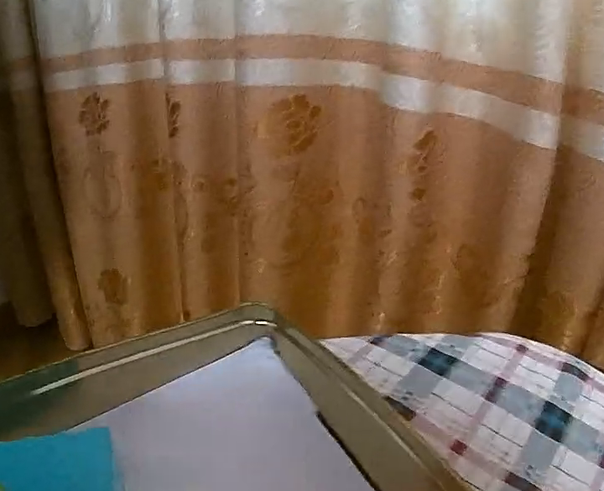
Q: What's the depth to the blue block seen at (54, 470)? Use cm.
A: 17.2
Q: From where the camera sits, does pixel (195, 246) lie nearer than pixel (412, 478)? (yes/no)
A: no
Q: closer one? pixel (39, 248) / pixel (352, 220)
A: pixel (352, 220)
Q: Camera-to-pixel (398, 44) range? Use cm.
A: 48.7
Q: which one is more distant pixel (318, 264) or pixel (273, 76)
A: pixel (318, 264)
Q: how far is pixel (412, 478) from the blue block seen at (54, 470) in real life
Use cm.
A: 14.7
